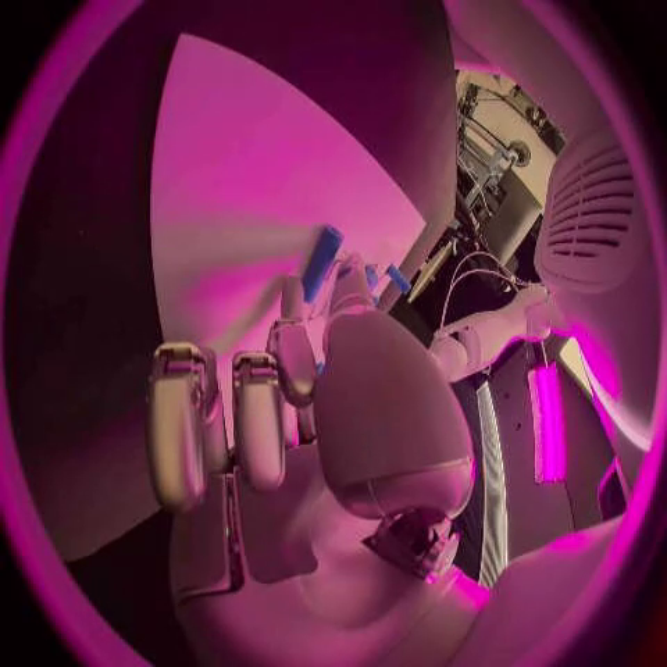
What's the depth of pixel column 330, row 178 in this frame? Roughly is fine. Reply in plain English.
Measured from the camera, pixel column 330, row 178 is 0.09 meters away.
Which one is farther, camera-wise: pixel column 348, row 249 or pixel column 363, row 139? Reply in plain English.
Of the pair pixel column 348, row 249 and pixel column 363, row 139, the one farther out is pixel column 348, row 249.
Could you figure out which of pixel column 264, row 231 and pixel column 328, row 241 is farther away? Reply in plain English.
Comparing pixel column 264, row 231 with pixel column 328, row 241, the object at greater depth is pixel column 328, row 241.
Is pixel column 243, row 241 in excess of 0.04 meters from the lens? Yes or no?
yes
